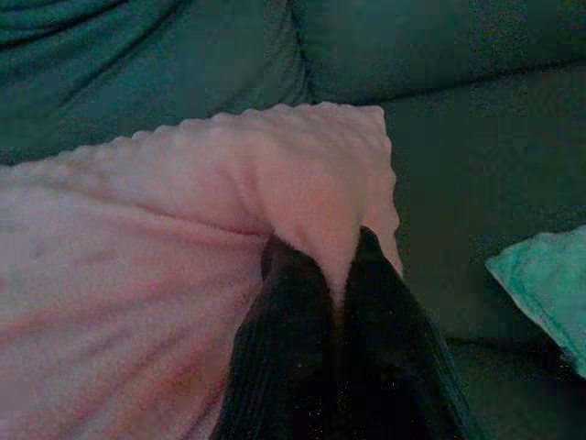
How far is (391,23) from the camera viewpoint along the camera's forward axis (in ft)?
1.21

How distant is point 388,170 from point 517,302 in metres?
0.18

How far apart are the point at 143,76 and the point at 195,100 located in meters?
0.05

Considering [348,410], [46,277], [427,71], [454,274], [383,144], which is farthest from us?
[427,71]

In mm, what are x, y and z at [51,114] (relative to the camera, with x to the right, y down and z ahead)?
(-240, -105, 369)

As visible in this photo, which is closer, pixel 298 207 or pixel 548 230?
pixel 298 207

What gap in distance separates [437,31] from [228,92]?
22.1cm

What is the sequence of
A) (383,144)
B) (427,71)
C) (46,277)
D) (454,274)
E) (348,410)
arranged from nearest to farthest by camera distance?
(348,410) → (46,277) → (383,144) → (454,274) → (427,71)

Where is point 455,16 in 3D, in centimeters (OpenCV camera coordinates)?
(16.0, -19.8, 36.1)

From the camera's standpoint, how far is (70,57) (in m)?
0.35

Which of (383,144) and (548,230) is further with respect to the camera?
(548,230)

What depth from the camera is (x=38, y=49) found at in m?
0.34

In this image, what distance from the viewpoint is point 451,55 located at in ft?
1.26

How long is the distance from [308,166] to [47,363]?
70mm

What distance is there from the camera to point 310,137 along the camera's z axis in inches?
4.12

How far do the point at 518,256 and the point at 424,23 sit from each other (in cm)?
24.6

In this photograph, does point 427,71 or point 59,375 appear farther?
point 427,71

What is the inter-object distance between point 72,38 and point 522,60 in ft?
1.47

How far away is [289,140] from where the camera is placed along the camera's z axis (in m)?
0.10

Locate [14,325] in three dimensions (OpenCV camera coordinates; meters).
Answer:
(-0.064, 0.024, 0.086)

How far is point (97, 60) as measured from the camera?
1.169ft

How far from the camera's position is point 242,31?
376 mm

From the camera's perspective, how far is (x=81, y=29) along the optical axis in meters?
0.34
